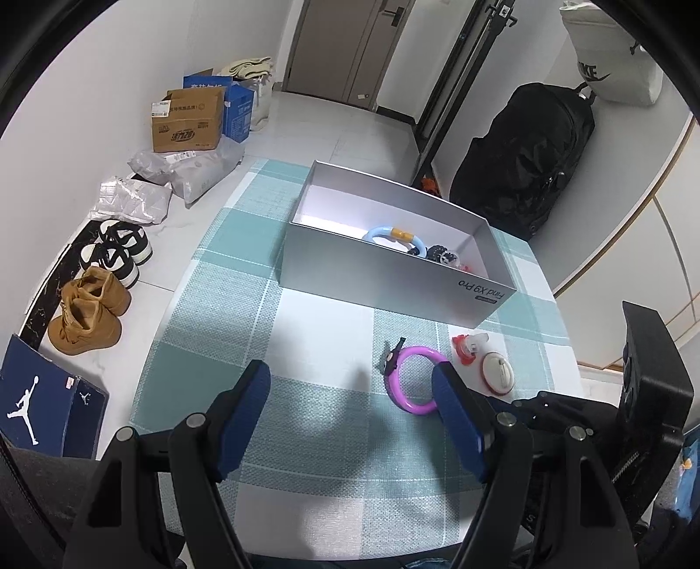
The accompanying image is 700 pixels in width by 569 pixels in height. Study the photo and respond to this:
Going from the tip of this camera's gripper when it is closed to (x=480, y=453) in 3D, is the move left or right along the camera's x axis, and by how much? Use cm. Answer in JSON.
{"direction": "right", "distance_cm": 3.9}

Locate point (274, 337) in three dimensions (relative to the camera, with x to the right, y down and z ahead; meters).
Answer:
(-0.050, 0.026, 0.176)

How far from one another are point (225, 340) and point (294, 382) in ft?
0.175

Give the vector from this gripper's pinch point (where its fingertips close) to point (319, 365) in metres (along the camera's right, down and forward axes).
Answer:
(-0.019, 0.010, 0.044)

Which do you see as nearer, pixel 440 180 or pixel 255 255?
pixel 255 255

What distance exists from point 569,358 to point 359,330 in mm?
282

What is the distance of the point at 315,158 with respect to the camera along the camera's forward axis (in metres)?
1.172

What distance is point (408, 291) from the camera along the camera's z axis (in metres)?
0.196

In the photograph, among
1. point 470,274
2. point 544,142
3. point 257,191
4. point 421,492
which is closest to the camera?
point 421,492

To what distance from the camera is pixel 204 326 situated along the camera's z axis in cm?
16.3

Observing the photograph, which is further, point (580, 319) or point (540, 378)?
point (580, 319)

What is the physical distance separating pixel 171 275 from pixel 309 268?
641 mm

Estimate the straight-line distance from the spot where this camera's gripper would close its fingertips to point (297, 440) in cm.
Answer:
5.8

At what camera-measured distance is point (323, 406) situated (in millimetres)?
159

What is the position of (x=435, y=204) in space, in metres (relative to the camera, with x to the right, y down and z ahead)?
(0.082, -0.090, 0.238)

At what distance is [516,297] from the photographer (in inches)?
11.11

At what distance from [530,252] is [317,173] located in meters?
0.358

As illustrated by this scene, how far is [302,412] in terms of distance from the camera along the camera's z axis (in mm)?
152

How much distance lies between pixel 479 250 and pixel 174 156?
3.314 ft

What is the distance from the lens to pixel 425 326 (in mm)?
219

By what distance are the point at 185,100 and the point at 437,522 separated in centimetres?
113.3

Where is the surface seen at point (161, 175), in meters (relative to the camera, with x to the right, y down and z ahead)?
(-0.664, -0.434, 0.707)

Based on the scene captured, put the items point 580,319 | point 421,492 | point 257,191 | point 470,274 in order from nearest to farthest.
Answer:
point 421,492 < point 470,274 < point 257,191 < point 580,319

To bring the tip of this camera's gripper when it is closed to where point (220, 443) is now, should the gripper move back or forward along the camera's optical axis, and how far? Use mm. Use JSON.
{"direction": "back", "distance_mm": 66}

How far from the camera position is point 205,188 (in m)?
0.808

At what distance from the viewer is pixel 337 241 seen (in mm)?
163

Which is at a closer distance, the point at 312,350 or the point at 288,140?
the point at 312,350
